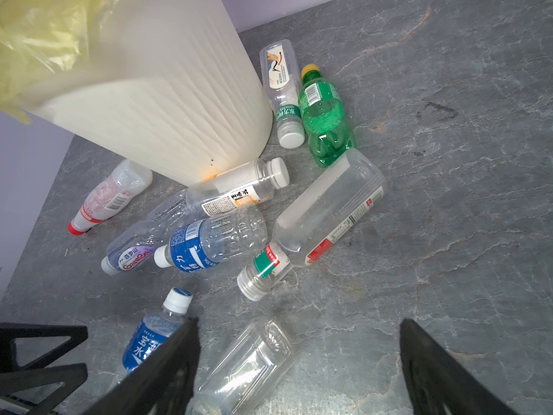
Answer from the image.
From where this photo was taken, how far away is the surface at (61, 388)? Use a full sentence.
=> The camera is separated from the surface at (61, 388) by 228 millimeters.
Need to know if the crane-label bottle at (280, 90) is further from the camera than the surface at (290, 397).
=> Yes.
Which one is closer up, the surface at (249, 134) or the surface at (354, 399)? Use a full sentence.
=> In the depth comparison of the surface at (249, 134) and the surface at (354, 399), the closer one is the surface at (354, 399).
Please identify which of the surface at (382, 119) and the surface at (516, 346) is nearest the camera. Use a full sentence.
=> Measured from the camera, the closer of the surface at (382, 119) and the surface at (516, 346) is the surface at (516, 346).
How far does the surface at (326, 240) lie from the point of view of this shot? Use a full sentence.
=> From the viewpoint of this photo, the surface at (326, 240) is 259 millimeters away.
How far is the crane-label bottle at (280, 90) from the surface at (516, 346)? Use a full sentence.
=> As the crow flies, the crane-label bottle at (280, 90) to the surface at (516, 346) is 387 millimeters.
